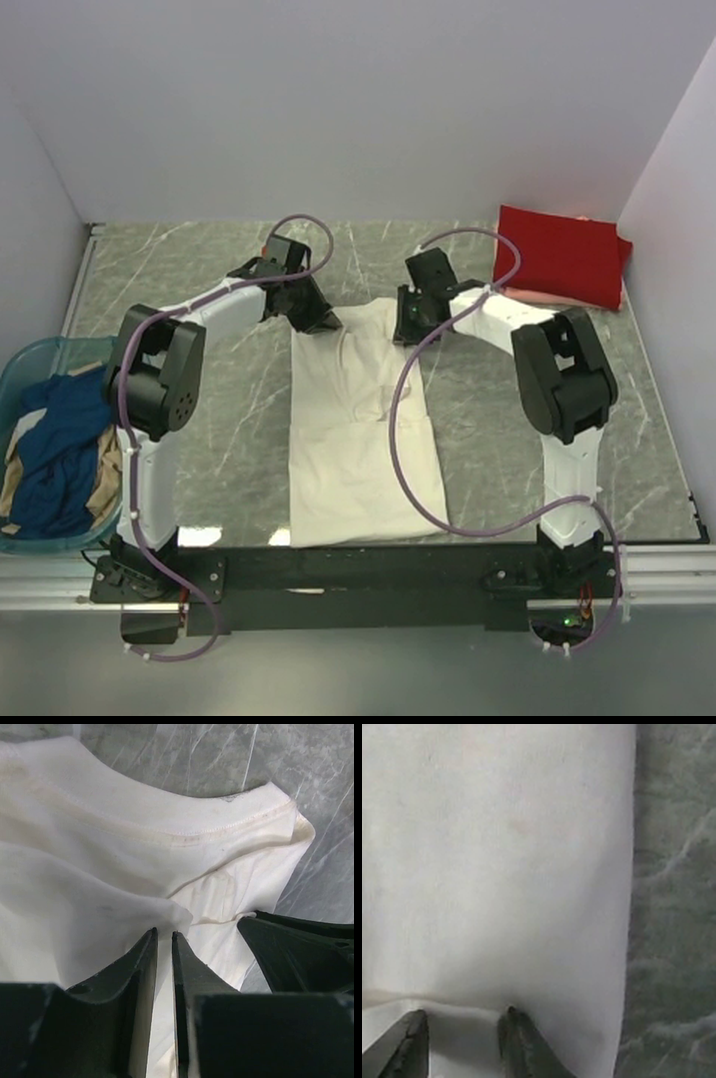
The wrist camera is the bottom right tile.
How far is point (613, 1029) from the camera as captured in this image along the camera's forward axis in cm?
14.0

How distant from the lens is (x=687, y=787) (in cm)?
12.8

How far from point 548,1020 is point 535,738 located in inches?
2.37

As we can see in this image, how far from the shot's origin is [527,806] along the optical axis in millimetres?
119

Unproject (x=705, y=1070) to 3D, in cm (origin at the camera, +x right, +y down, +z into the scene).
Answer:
(3.7, 3.8, 14.4)

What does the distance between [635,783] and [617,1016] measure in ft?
0.160

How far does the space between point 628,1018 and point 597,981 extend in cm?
1.6

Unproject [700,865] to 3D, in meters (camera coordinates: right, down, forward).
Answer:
(0.032, -0.007, 0.131)

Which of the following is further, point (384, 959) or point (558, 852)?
point (384, 959)

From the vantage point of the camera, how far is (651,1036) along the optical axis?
0.144m

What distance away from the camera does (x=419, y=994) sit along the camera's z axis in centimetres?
14.6

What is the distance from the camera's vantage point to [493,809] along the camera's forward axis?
12.0 centimetres

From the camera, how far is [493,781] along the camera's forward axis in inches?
4.64

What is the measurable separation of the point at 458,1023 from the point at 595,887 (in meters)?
0.048

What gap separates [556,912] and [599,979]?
0.058 feet

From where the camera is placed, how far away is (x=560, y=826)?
12.0 centimetres

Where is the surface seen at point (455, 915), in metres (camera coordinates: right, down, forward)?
(-0.018, 0.003, 0.134)

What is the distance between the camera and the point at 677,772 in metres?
0.128

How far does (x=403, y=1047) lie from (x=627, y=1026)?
2.06 inches
